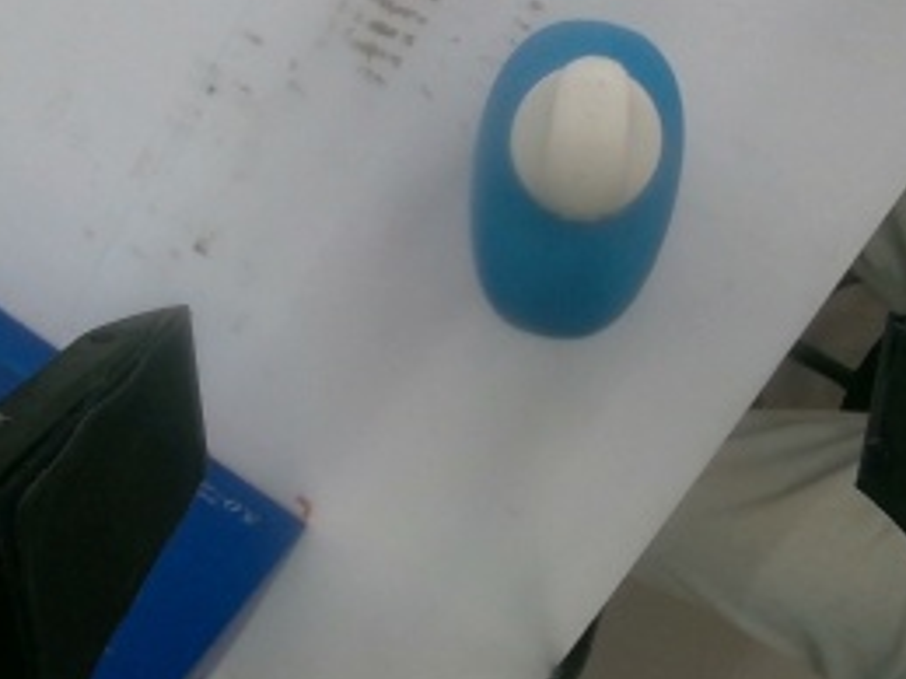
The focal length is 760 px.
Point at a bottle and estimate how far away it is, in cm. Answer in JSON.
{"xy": [578, 183], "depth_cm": 16.3}
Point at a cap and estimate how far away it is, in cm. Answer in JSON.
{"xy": [585, 134], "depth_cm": 15.8}
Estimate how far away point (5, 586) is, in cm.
6.2
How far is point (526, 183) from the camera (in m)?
0.168
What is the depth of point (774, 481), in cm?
48.7
